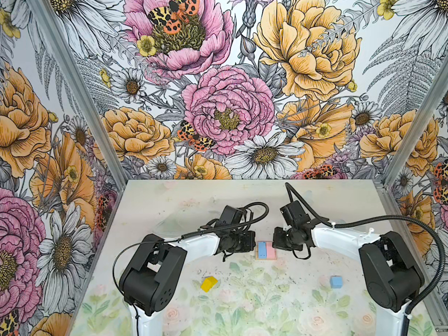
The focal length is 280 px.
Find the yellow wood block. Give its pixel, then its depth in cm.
(210, 282), 91.9 cm
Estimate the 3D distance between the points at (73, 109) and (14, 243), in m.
0.47
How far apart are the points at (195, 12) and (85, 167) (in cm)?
61.9
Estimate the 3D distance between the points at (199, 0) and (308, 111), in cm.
49.3
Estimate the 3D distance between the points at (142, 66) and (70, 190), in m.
0.46
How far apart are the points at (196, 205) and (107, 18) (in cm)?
66.6
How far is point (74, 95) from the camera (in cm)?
90.7
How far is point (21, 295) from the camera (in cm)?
69.6
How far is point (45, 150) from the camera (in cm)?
78.1
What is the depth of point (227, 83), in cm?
93.3
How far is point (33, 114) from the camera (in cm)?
73.6
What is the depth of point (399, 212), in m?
1.20
